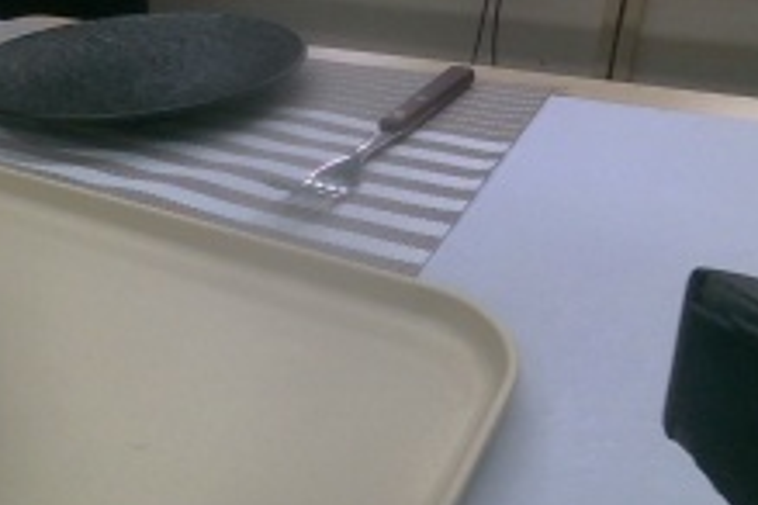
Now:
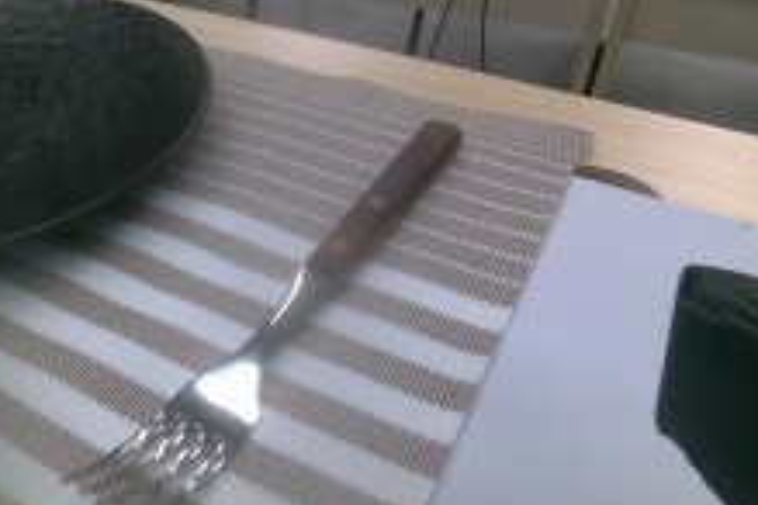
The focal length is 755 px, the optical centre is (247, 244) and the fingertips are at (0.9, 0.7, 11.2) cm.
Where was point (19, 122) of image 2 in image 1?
[179, 64]
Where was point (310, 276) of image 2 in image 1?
[381, 131]
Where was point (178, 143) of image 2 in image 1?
[285, 72]
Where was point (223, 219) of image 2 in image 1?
[320, 115]
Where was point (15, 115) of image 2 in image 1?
[176, 62]
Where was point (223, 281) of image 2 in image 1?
[326, 139]
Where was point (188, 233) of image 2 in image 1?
[299, 121]
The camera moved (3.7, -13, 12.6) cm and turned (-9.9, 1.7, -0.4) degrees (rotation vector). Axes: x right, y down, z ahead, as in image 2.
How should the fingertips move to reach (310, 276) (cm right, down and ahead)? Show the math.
In image 1: (381, 131)
Lens distortion: small
Corrected for the turn = (381, 131) rotated by (9.9, -1.7, 0.4) degrees = (364, -5)
Shift in y = -5 − 276 = -281 px
Pixels from centre = -5 − 244 = -249 px
Depth = (focal length × move down − pixels from centre × move ahead) / shift = (755 × (-13) − (-249) × 12.6) / (-281) = (-9815 − (-3137.4)) / (-281) = -6677.6 / (-281) = 23.8 cm
Right of the camera = (x − centre x) × depth / focal length = (310 − 247) × 23.8 / 755 = 2.0 cm
Down from the camera = (y − centre y) × depth / focal length = (276 − 244) × 23.8 / 755 = 1.0 cm
From the fingertips = (right, down, depth) − fingertips = (2.0, 1.0, 23.8) − (0.9, 0.7, 11.2) = (1.1, 0.3, 12.6) cm
Between the fingers? no
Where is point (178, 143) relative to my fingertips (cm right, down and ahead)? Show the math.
In image 1: (285, 72)
Lens distortion: small
Corrected for the turn = (285, 72) rotated by (9.9, -1.7, 0.4) degrees = (266, -72)
Shift in y = -72 − 143 = -215 px
Pixels from centre = -72 − 244 = -316 px
Depth = (focal length × move down − pixels from centre × move ahead) / shift = (755 × (-13) − (-316) × 12.6) / (-215) = (-9815 − (-3981.6)) / (-215) = -5833.4 / (-215) = 27.1 cm
Right of the camera = (x − centre x) × depth / focal length = (178 − 247) × 27.1 / 755 = -2.5 cm
Down from the camera = (y − centre y) × depth / focal length = (143 − 244) × 27.1 / 755 = -3.6 cm
From the fingertips = (right, down, depth) − fingertips = (-2.5, -3.6, 27.1) − (0.9, 0.7, 11.2) = (-3.4, -4.3, 15.9) cm
Between the fingers? no
